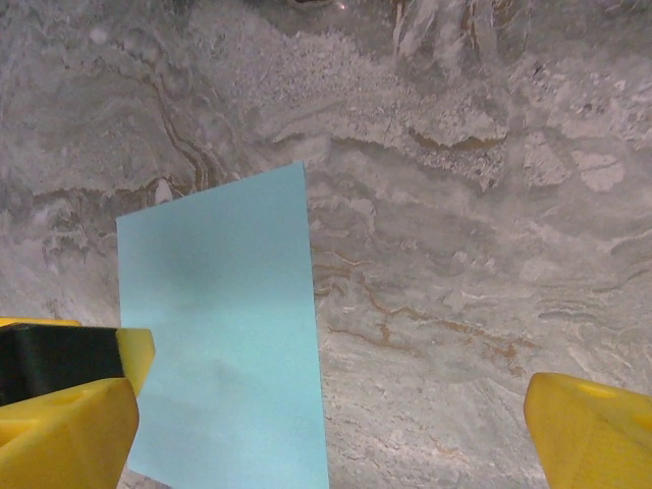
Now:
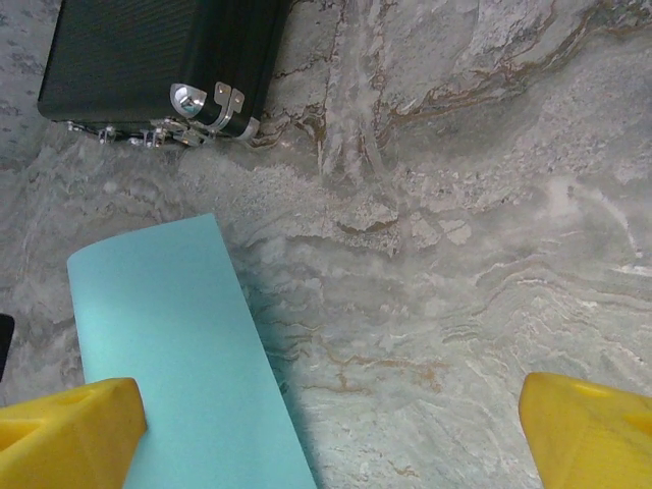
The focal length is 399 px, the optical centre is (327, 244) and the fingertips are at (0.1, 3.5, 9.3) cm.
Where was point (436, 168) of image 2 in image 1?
[588, 70]
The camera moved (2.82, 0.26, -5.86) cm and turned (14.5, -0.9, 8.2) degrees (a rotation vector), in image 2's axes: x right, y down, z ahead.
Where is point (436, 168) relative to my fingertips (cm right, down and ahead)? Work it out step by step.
In image 1: (588, 70)
Lens distortion: small
Corrected for the turn = (588, 70) rotated by (-14.5, 0.9, -8.2) degrees = (556, 147)
Disparity in x = 556 − 436 = 120 px
Pixels from centre = 556 − 327 = 229 px
Depth = (focal length × move right − pixels from centre × move ahead) ÷ disparity = (399 × 2.82 − 229 × (-5.86)) ÷ 120 = (1125.18 − (-1341.94)) ÷ 120 = 2467.12 ÷ 120 = 20.6 cm
Right of the camera = (x − centre x) × depth ÷ focal length = (436 − 327) × 20.6 ÷ 399 = 5.6 cm
Down from the camera = (y − centre y) × depth ÷ focal length = (168 − 244) × 20.6 ÷ 399 = -3.9 cm
Offset = (right, down, depth) − fingertips = (5.6, -3.9, 20.6) − (0.1, 3.5, 9.3) = (5.5, -7.4, 11.3) cm
Between the fingers? no
